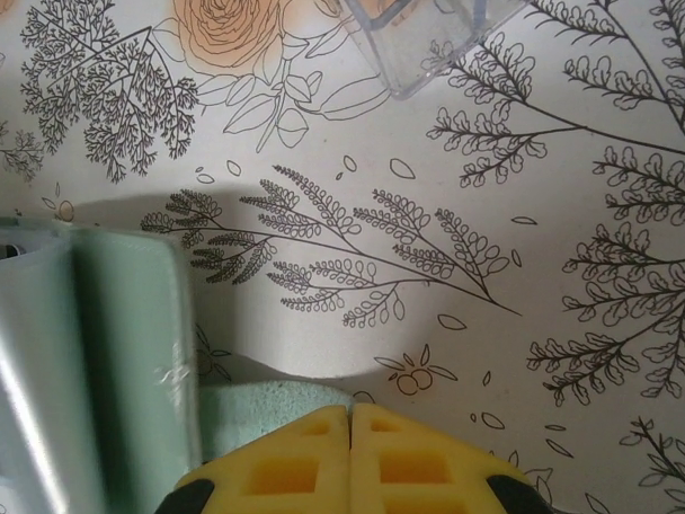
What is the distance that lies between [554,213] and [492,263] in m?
0.016

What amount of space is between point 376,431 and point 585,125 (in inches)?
2.82

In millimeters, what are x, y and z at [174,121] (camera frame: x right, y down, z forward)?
(-49, -40, 129)

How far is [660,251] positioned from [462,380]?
1.86 inches

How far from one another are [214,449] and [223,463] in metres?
0.066

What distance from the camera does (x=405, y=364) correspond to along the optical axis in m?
0.105

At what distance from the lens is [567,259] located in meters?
0.089

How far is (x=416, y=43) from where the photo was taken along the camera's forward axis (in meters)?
0.099

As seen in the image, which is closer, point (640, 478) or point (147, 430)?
point (640, 478)

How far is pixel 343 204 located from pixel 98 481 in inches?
3.84

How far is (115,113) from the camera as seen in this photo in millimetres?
138

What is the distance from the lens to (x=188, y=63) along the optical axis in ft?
0.410

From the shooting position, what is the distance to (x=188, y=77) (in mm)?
125

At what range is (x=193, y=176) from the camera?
0.417ft

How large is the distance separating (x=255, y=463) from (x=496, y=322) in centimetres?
5.7

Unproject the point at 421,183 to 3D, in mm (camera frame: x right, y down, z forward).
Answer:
(18, -17, 100)

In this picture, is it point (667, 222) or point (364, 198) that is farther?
point (364, 198)

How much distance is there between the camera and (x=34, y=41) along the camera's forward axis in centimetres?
15.1

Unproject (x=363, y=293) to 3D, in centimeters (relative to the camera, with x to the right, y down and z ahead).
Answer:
(0.5, 0.9, 10.8)

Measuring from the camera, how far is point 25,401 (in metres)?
0.098

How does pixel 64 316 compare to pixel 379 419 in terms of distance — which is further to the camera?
pixel 64 316
